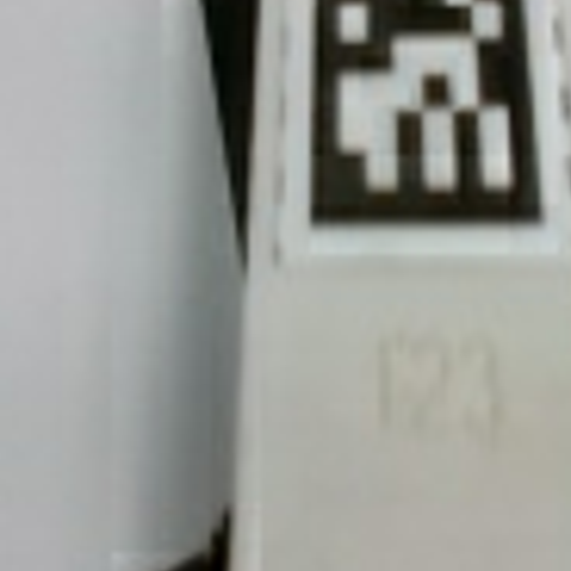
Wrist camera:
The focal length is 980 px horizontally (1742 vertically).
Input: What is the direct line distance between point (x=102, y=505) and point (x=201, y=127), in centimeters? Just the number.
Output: 3.2
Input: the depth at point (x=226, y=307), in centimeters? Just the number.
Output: 12.0
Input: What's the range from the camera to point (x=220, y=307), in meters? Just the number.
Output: 0.120
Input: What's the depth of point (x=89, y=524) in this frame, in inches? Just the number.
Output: 4.5
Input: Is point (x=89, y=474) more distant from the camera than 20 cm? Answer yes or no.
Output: no
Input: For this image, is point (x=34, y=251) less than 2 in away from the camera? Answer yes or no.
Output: no
